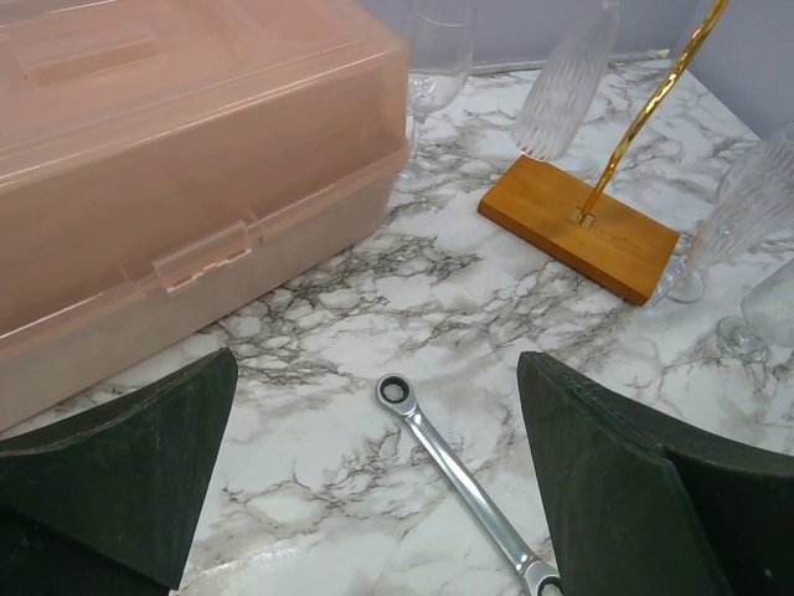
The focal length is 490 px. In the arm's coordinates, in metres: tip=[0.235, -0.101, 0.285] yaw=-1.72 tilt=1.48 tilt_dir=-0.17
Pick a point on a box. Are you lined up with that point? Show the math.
Box: at (200, 148)
Spot straight below the gripper: (339, 528)
Gap right in the picture ≈ -0.107 m
Gap up in the picture ≈ 0.183 m
Picture right, in the arm's axes = (cos(yaw), sin(yaw)) = (cos(-1.72), sin(-1.72)) = (-0.149, -0.989)
Picture up, in the arm's axes = (-sin(yaw), cos(yaw)) = (0.989, -0.149)
Move = gap right · picture right + gap up · picture up = -0.107 · (-0.149, -0.989) + 0.183 · (0.989, -0.149) = (0.197, 0.079) m
Goal = tip + move = (0.235, -0.101) + (0.197, 0.079) = (0.432, -0.022) m
Distance to move = √(0.197² + 0.079²) = 0.212 m
Lined up (within 0.02 m)? 0.212 ≥ 0.02, so no
